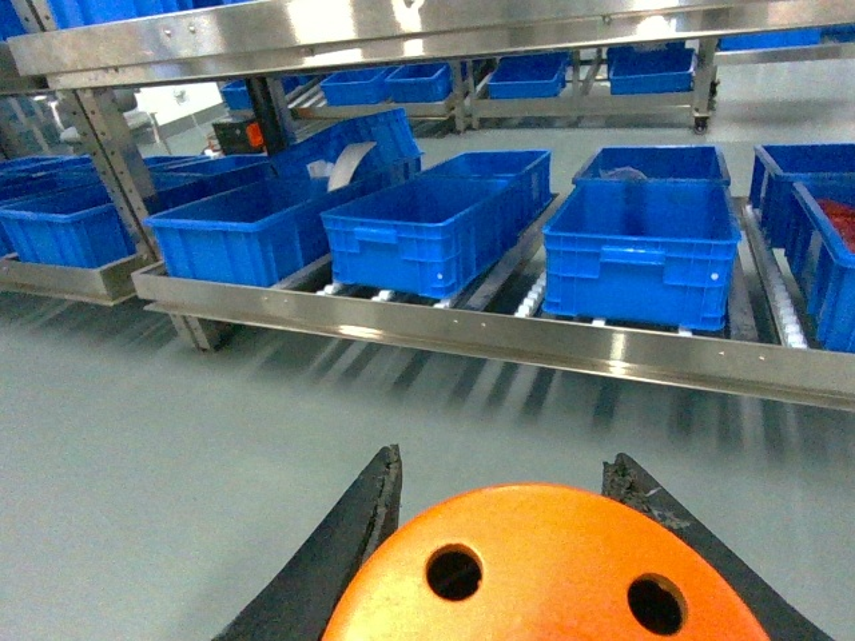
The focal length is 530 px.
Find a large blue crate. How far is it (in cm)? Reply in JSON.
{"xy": [422, 237], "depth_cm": 112.6}
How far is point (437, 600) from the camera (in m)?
0.06
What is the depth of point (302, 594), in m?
0.09
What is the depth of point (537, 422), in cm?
135.0
